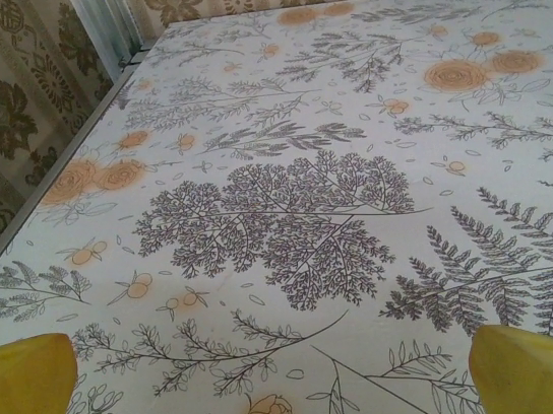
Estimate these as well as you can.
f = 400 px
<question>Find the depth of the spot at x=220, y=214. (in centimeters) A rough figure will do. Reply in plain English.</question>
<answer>The spot at x=220, y=214 has a depth from the camera of 23 centimeters.</answer>
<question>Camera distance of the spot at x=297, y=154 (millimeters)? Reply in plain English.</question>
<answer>The spot at x=297, y=154 is at a depth of 250 millimeters.</answer>
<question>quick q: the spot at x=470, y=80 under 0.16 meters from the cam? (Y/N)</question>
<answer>N</answer>
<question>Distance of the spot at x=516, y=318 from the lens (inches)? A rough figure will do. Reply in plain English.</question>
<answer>The distance between the lens and the spot at x=516, y=318 is 6 inches.</answer>
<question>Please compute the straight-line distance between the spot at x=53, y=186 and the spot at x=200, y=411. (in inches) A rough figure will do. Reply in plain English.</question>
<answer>The estimated distance from the spot at x=200, y=411 to the spot at x=53, y=186 is 8 inches.</answer>
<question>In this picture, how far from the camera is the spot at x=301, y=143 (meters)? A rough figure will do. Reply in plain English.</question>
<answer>From where the picture was taken, the spot at x=301, y=143 is about 0.26 meters away.</answer>
